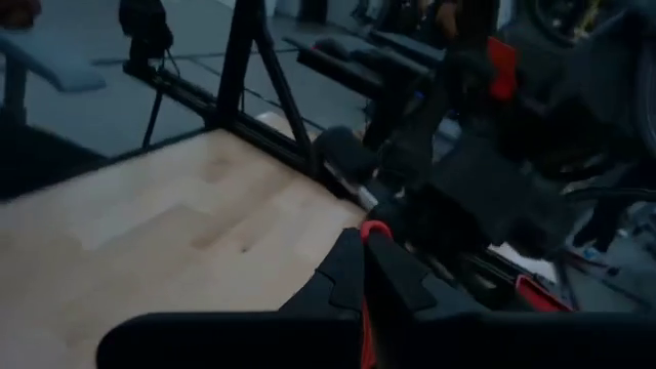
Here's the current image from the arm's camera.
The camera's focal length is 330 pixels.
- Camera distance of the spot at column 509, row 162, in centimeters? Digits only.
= 15.6
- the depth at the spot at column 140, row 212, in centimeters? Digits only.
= 43.3
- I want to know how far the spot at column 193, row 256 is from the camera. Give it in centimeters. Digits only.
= 40.8
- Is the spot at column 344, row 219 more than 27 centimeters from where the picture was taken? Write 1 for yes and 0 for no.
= 1
